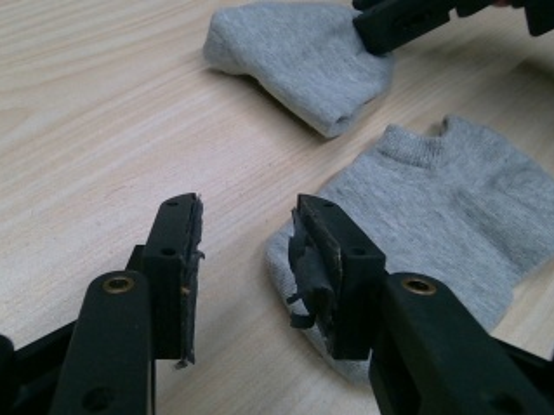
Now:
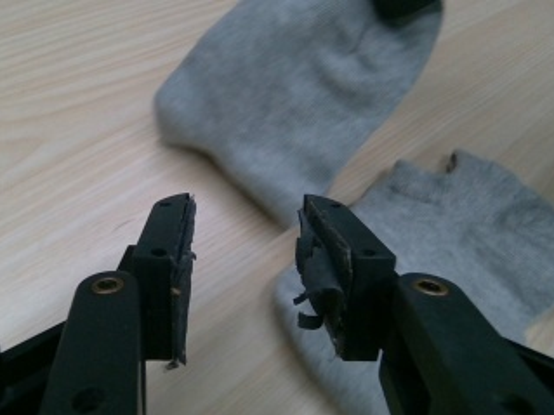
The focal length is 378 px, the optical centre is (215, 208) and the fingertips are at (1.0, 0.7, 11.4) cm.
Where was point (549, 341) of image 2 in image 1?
[536, 298]
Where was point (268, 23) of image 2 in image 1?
out of view
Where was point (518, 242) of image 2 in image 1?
[507, 203]
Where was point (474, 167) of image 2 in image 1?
[466, 131]
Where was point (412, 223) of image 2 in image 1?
[403, 186]
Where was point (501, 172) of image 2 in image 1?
[492, 136]
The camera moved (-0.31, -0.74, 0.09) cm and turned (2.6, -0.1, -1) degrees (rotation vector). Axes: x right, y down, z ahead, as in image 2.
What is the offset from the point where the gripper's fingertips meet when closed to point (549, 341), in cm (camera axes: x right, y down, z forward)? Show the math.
Same point in image 1: (536, 298)
Lens distortion: small
Corrected for the turn = (536, 298) rotated by (-2.6, 0.1, 1) degrees = (539, 322)
Shift in y = 322 - 341 = -19 px
Pixels from centre = 322 - 208 = 114 px
Depth = (focal length · move down - pixels from centre · move ahead) / shift = (378 · (-0.74) - 114 · 0.09) / (-19) = (-279.72 - 10.26) / (-19) = -289.98 / (-19) = 15.3 cm
Right of the camera = (x - centre x) · depth / focal length = (549 - 215) · 15.3 / 378 = 13.5 cm
Down from the camera = (y - centre y) · depth / focal length = (341 - 208) · 15.3 / 378 = 5.4 cm
Offset = (right, down, depth) - fingertips = (13.5, 5.4, 15.3) - (1.0, 0.7, 11.4) = (12.5, 4.7, 3.9) cm
Would closing now pinch that exact spot? no
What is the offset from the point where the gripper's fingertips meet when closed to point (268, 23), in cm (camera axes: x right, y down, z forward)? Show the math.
Same point in image 1: out of view, so can't triangulate
Depth ≈ 13.4 cm
Right of the camera = (x - centre x) · depth / focal length = (268 - 215) · 13.4 / 378 = 1.9 cm
Down from the camera = (y - centre y) · depth / focal length = (23 - 208) · 13.4 / 378 = -6.6 cm
Offset = (right, down, depth) - fingertips = (1.9, -6.6, 13.4) - (1.0, 0.7, 11.4) = (0.9, -7.3, 2.0) cm
Would closing now pinch that exact spot? no
